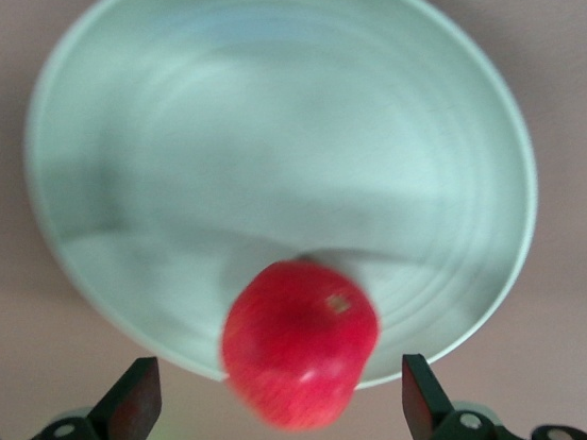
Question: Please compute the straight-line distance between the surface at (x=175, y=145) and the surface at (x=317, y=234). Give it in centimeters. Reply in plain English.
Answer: Around 8.1 cm.

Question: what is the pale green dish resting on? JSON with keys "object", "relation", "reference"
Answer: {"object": "pale green dish", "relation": "on", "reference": "plain pinkish-brown surface"}

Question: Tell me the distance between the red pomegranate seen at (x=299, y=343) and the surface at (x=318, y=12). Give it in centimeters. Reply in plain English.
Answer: Somewhere around 12.7 cm.

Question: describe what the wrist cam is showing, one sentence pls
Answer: A red, apple-like fruit in front of a pale green plate on a plain pinkish-brown surface, with two dark gripper fingers at the bottom edge.

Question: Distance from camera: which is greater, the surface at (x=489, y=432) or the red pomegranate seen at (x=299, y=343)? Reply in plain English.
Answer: I'd go with the red pomegranate seen at (x=299, y=343).

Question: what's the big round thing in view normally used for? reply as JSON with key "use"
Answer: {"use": "holding or serving food"}

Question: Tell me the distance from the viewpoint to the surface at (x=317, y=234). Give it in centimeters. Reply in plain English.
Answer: It's 21.1 cm away.

